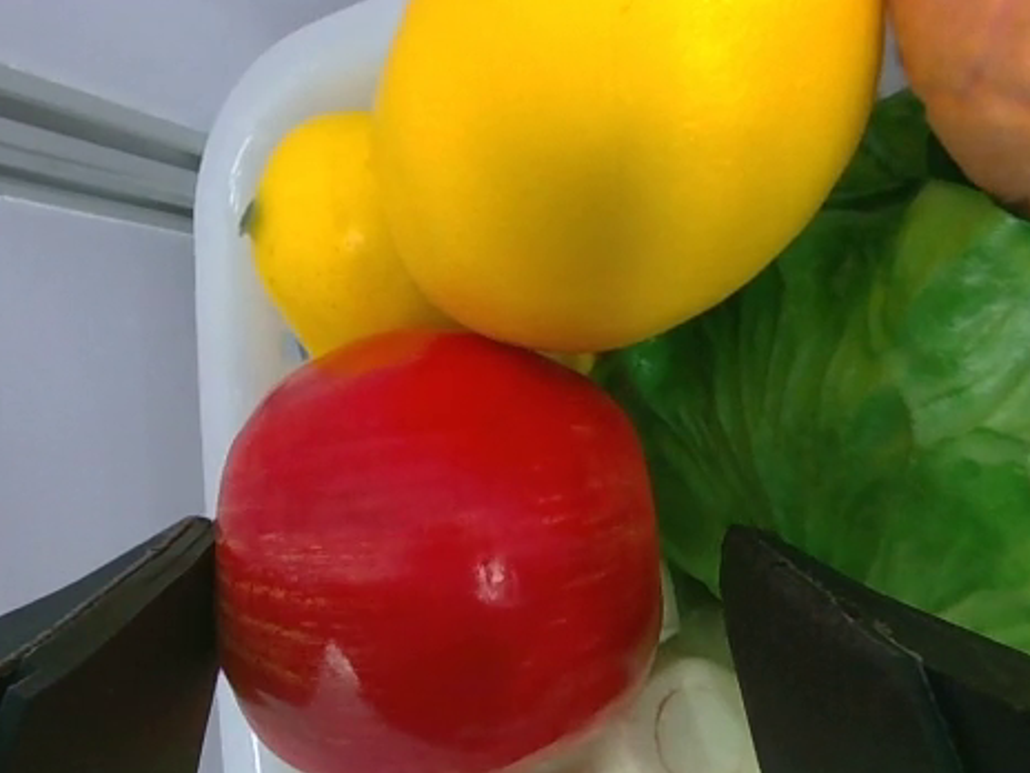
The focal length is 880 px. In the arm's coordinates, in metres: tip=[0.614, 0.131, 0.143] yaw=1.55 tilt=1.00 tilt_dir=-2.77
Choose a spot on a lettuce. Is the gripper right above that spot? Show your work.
Lettuce: at (895, 409)
Going straight down, the gripper lands at: (477, 542)
Error right in the image ≈ 0.066 m
Error up in the image ≈ 0.021 m
Image right, in the arm's axes = (cos(yaw), sin(yaw)) = (cos(1.55), sin(1.55)) = (0.021, 1.000)
Image up, in the arm's axes = (-sin(yaw), cos(yaw)) = (-1.000, 0.021)
Move = error right · image right + error up · image up = 0.066 · (0.021, 1.000) + 0.021 · (-1.000, 0.021) = (-0.020, 0.066) m
Target = tip + move = (0.614, 0.131) + (-0.020, 0.066) = (0.594, 0.197) m
Distance to move = √((-0.020)² + 0.066²) = 0.069 m
Lined up (within 0.02 m)? 0.069 ≥ 0.02, so no
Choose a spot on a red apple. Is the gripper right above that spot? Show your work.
Red apple: at (440, 567)
Going straight down, the gripper lands at: (477, 542)
Error right in the image ≈ 0.014 m, ignoring height (the point only appears left of the landing spot because of the viewpoint)
Error up in the image ≈ 0.000 m
Image right, in the arm's axes = (cos(yaw), sin(yaw)) = (cos(1.55), sin(1.55)) = (0.021, 1.000)
Image up, in the arm's axes = (-sin(yaw), cos(yaw)) = (-1.000, 0.021)
Move = error right · image right + error up · image up = 0.014 · (0.021, 1.000) + 0.000 · (-1.000, 0.021) = (0.000, 0.014) m
Target = tip + move = (0.614, 0.131) + (0.000, 0.014) = (0.614, 0.145) m
Distance to move = √(0.000² + 0.014²) = 0.014 m
Lined up (within 0.02 m)? 0.014 < 0.02, so yes
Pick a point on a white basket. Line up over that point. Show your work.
White basket: at (231, 189)
Going straight down, the gripper lands at: (477, 542)
Error right in the image ≈ -0.067 m
Error up in the image ≈ 0.072 m
Image right, in the arm's axes = (cos(yaw), sin(yaw)) = (cos(1.55), sin(1.55)) = (0.021, 1.000)
Image up, in the arm's axes = (-sin(yaw), cos(yaw)) = (-1.000, 0.021)
Move = error right · image right + error up · image up = -0.067 · (0.021, 1.000) + 0.072 · (-1.000, 0.021) = (-0.073, -0.065) m
Target = tip + move = (0.614, 0.131) + (-0.073, -0.065) = (0.541, 0.066) m
Distance to move = √((-0.073)² + (-0.065)²) = 0.098 m
Already lined up (within 0.02 m)? 0.098 ≥ 0.02, so no
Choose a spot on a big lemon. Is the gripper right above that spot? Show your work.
Big lemon: at (629, 98)
Going straight down, the gripper lands at: (477, 542)
Error right in the image ≈ 0.041 m
Error up in the image ≈ 0.056 m
Image right, in the arm's axes = (cos(yaw), sin(yaw)) = (cos(1.55), sin(1.55)) = (0.021, 1.000)
Image up, in the arm's axes = (-sin(yaw), cos(yaw)) = (-1.000, 0.021)
Move = error right · image right + error up · image up = 0.041 · (0.021, 1.000) + 0.056 · (-1.000, 0.021) = (-0.055, 0.042) m
Target = tip + move = (0.614, 0.131) + (-0.055, 0.042) = (0.559, 0.173) m
Distance to move = √((-0.055)² + 0.042²) = 0.069 m
Lined up (within 0.02 m)? 0.069 ≥ 0.02, so no
